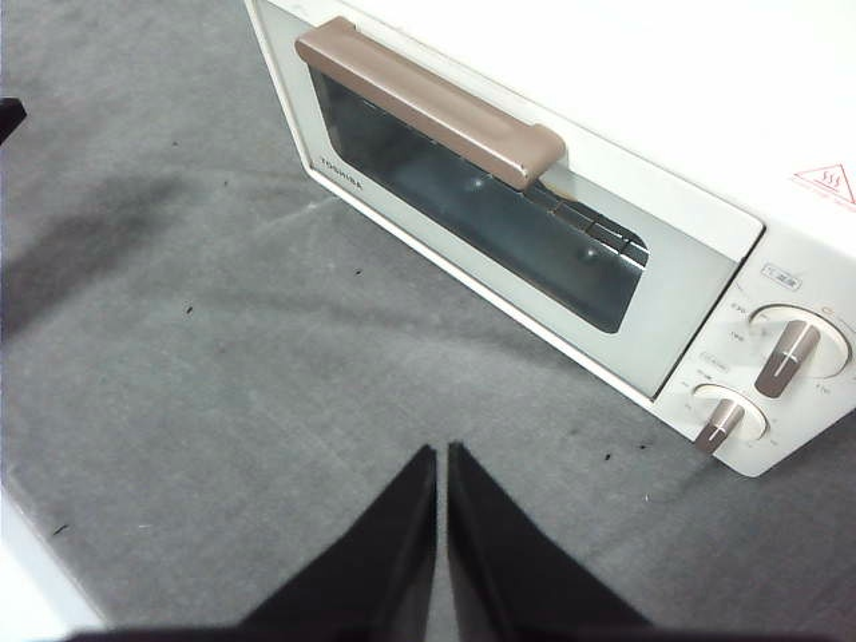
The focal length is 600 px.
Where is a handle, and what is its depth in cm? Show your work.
Location: (428, 106)
Edges: (413, 125), (441, 78)
Size in pixels = √((441 − 413)² + (125 − 78)²) = 55 px
True size ≈ 2.4 cm
Distance from the camera = focal length × true size / size in pixels = 600 × 2.4 / 55 = 26.2 cm
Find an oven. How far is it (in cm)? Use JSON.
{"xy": [642, 335], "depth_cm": 30.9}
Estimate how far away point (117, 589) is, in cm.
34.6
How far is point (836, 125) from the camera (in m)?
0.216
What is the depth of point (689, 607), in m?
0.327
